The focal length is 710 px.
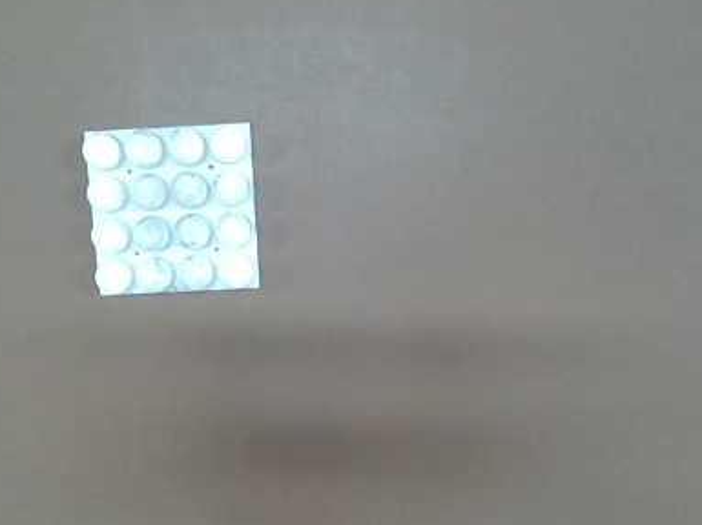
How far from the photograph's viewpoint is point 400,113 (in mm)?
551

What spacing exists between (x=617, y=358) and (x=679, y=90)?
20.7 cm

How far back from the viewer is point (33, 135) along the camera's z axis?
1.779 ft

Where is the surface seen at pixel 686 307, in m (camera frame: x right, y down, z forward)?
(0.263, 0.036, 0.573)

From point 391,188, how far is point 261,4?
6.58 inches

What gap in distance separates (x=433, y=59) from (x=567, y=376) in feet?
0.88

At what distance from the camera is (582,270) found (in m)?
0.57

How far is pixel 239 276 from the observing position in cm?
55.3

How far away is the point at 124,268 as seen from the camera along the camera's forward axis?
54.9 centimetres

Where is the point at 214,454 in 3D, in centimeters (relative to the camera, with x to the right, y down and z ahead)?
(-11.4, 16.0, 57.0)

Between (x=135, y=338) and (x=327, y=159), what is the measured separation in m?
0.21

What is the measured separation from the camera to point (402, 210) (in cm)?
55.8

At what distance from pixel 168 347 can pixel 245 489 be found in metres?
0.14

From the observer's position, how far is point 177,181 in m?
0.54

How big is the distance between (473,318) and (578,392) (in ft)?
0.35

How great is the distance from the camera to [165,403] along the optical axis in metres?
0.56

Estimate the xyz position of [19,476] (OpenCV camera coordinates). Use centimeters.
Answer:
(-28.3, 18.2, 56.6)

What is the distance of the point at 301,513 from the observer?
1.895 feet
